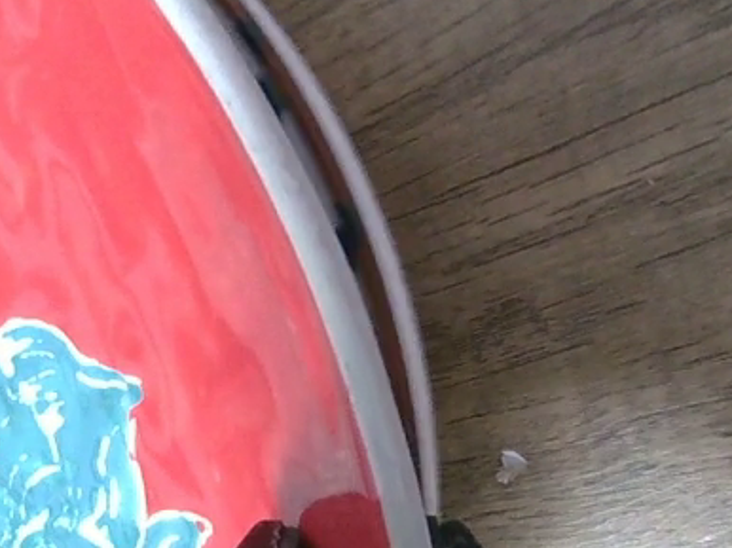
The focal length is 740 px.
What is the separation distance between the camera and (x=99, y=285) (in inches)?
4.76

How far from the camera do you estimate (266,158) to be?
0.225ft

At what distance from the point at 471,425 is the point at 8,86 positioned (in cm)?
9.6

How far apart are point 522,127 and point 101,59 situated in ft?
0.204

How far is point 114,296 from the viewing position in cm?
11.9

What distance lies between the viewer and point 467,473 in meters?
0.128

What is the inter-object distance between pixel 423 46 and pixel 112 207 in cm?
5.5

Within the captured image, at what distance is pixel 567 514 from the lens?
121 millimetres

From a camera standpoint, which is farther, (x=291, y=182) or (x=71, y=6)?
(x=71, y=6)

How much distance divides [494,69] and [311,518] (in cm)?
7.1

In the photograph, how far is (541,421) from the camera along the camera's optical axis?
120 millimetres

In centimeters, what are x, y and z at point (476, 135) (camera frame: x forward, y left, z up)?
(11.7, -1.7, 2.2)

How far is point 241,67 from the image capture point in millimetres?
68

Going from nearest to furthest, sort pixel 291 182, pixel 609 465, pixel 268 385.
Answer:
1. pixel 291 182
2. pixel 268 385
3. pixel 609 465

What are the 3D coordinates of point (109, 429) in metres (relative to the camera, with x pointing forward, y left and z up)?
(0.129, 0.046, -0.028)

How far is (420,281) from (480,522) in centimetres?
4.4

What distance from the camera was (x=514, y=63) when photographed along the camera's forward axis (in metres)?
0.112

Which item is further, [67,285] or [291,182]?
[67,285]

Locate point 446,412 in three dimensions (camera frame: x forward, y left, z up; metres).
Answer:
(0.128, -0.014, -0.024)

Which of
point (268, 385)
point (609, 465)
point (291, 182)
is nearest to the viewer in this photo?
point (291, 182)

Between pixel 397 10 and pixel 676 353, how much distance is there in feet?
0.224

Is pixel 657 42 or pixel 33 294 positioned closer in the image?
pixel 657 42

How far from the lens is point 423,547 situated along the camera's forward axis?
0.239ft
